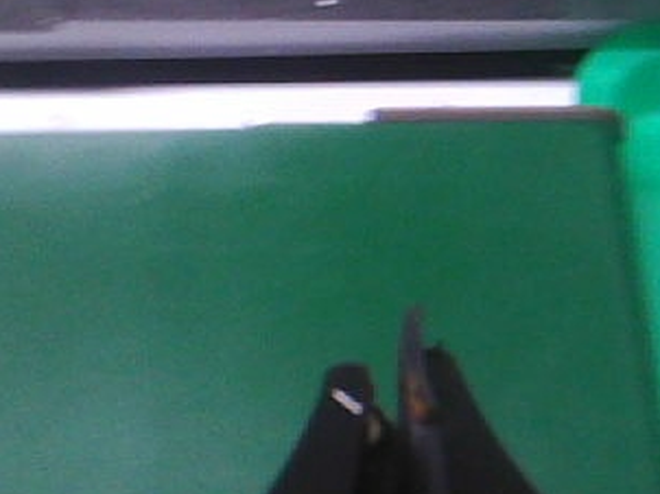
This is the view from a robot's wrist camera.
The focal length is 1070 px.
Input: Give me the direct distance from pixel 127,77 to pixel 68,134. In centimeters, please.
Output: 8.6 centimeters
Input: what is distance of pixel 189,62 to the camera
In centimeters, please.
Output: 41.4 centimeters
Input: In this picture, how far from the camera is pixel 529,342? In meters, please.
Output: 0.304 meters
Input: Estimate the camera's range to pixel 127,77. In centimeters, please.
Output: 40.9 centimeters
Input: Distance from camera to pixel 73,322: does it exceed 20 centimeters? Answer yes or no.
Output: Yes
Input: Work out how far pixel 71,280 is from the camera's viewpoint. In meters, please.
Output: 0.314 meters
